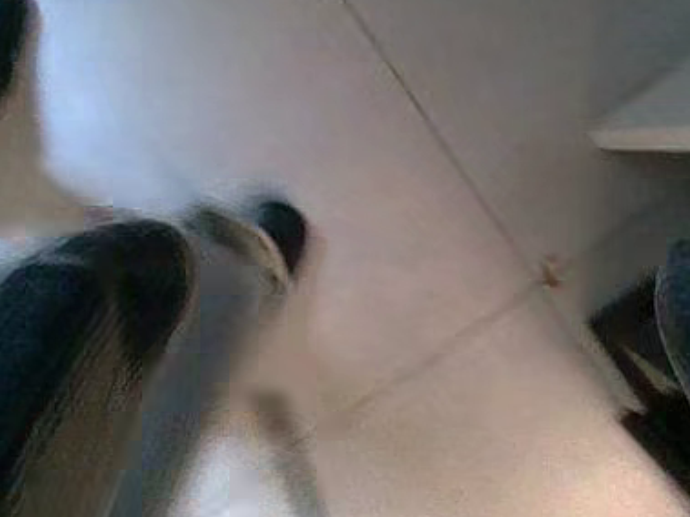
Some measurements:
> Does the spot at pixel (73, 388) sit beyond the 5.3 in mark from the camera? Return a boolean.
false
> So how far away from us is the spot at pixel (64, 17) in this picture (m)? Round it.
0.60 m from the camera.
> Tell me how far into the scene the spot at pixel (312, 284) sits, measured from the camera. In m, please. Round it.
0.65 m or so.
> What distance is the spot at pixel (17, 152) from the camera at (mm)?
Close to 619 mm.
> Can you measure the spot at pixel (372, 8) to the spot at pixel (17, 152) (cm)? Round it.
Approximately 32 cm.
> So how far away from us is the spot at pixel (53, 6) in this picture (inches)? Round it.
Roughly 24 in.
